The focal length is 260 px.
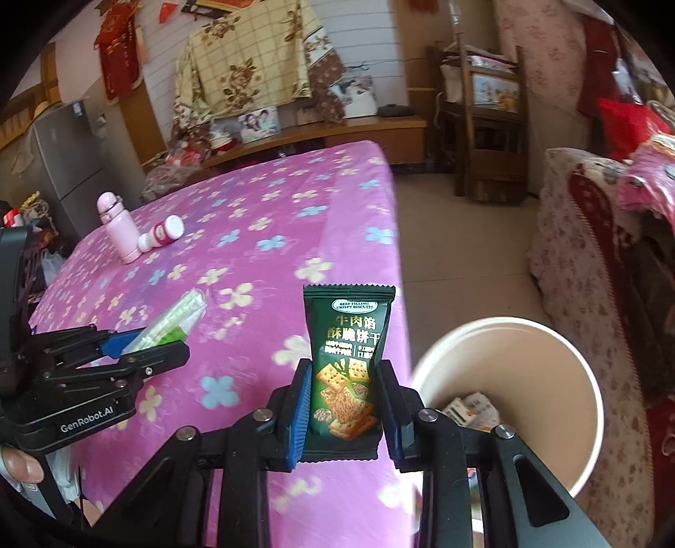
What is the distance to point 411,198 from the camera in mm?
1268

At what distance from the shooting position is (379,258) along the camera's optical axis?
28.4 centimetres

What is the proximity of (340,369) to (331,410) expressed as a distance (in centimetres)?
1.9

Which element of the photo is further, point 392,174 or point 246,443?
point 392,174

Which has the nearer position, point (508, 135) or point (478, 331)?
point (478, 331)

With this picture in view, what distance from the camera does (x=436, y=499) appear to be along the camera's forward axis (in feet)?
0.14

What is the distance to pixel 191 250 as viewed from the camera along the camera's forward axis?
387 mm

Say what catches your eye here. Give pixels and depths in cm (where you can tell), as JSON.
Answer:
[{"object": "pink flask", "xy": [117, 227]}, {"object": "dark green biscuit packet", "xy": [348, 350], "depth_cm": 11.6}, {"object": "wooden chair", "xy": [490, 139], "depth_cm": 101.5}, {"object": "cream waste bin", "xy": [548, 379], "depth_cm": 27.4}]

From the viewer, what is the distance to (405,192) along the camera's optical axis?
1331 millimetres

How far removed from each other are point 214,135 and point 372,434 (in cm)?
178.0

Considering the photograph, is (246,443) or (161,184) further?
(161,184)

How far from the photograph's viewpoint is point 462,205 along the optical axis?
117.1 centimetres

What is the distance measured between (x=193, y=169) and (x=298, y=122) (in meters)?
0.72

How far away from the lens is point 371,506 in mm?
124

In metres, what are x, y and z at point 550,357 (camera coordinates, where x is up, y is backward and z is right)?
(-0.082, -0.264, 0.287)

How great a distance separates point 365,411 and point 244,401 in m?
0.13

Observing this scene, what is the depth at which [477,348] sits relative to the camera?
31.7 centimetres

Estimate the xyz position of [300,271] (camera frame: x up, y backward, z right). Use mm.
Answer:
(29, -290, -47)
